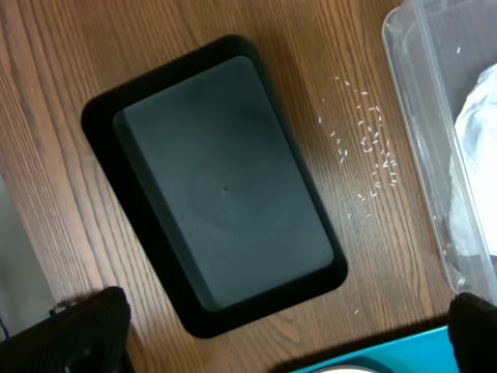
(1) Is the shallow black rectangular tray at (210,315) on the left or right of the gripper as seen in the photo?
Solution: left
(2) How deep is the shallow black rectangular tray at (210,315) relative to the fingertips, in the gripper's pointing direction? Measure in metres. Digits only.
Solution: 0.214
